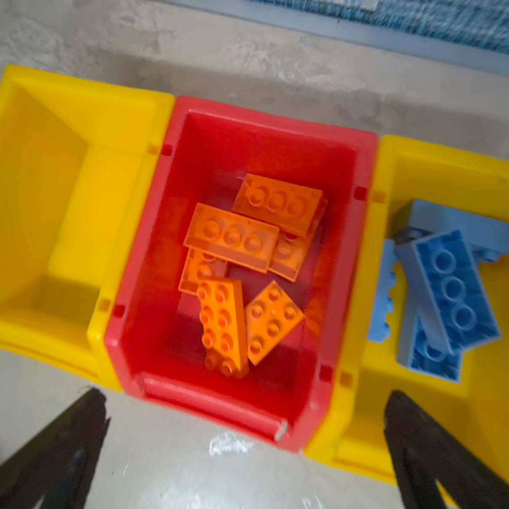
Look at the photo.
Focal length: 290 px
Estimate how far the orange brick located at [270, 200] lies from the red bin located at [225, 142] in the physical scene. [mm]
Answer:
51 millimeters
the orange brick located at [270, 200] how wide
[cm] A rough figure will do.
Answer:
3 centimeters
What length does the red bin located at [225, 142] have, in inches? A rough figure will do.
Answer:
7 inches
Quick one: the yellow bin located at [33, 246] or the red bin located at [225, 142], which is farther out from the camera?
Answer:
the yellow bin
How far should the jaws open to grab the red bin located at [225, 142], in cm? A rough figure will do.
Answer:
12 centimeters
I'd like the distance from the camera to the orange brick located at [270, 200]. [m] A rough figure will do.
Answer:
0.21 meters
